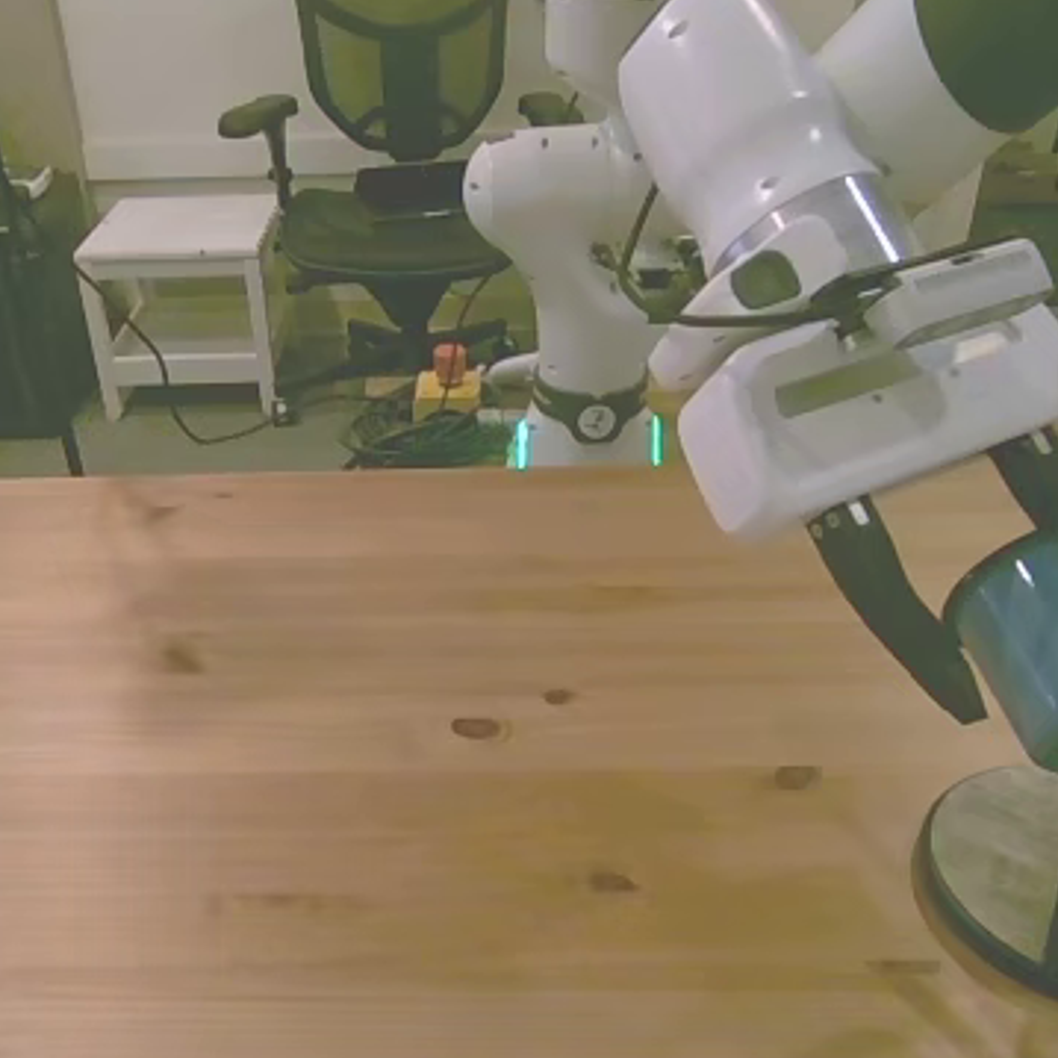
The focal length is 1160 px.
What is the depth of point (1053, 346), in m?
0.523
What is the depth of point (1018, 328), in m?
0.525
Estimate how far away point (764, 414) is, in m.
0.473
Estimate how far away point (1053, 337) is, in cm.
52.5
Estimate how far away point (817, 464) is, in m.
0.470
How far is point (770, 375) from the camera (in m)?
0.484
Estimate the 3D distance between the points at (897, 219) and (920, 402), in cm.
7.9
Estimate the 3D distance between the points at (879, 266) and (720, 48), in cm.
12.3
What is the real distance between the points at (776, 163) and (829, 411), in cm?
11.3
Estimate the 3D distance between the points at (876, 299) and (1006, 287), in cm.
8.3
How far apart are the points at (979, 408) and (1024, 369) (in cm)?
3.5
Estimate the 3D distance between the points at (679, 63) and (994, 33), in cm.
13.0
